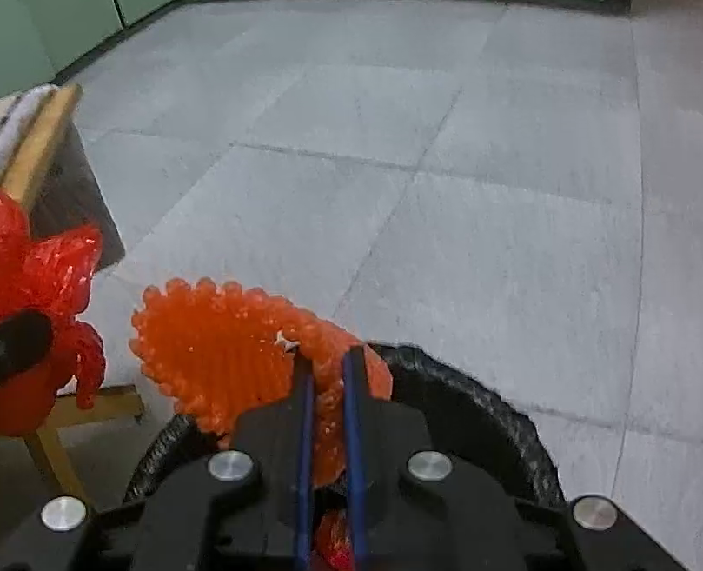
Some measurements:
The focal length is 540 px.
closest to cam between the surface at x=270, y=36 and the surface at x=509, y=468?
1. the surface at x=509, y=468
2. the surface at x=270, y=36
1
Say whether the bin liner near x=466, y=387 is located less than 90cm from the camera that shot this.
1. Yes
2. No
1
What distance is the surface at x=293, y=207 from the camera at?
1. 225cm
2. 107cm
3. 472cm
2
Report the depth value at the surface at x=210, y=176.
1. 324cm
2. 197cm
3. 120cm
3
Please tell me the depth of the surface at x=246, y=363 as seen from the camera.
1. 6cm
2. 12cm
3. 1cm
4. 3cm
2
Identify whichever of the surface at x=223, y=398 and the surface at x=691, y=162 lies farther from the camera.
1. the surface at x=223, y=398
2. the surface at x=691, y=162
2
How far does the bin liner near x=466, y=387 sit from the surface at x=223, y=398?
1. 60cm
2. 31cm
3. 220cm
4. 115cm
2
